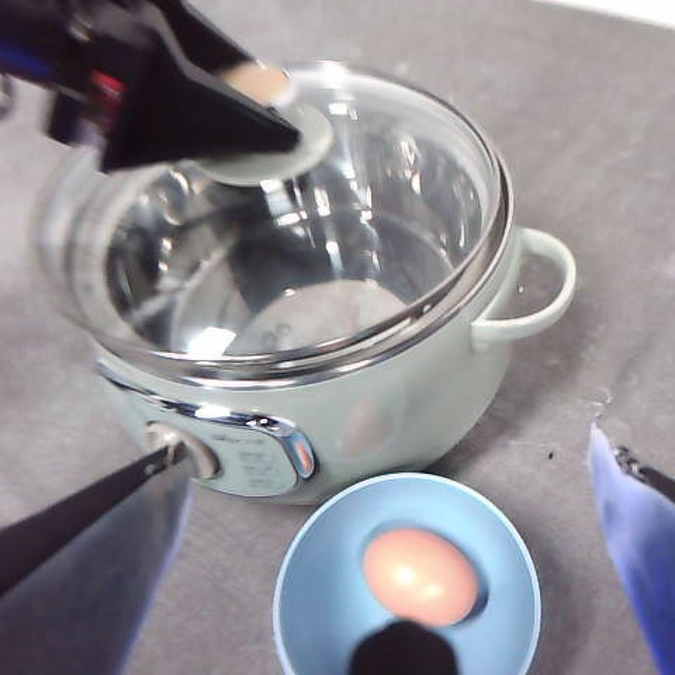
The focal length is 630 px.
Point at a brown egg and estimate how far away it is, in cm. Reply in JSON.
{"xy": [421, 574], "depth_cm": 31.2}
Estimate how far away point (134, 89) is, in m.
0.261
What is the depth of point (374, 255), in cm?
45.5
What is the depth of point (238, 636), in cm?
9.6
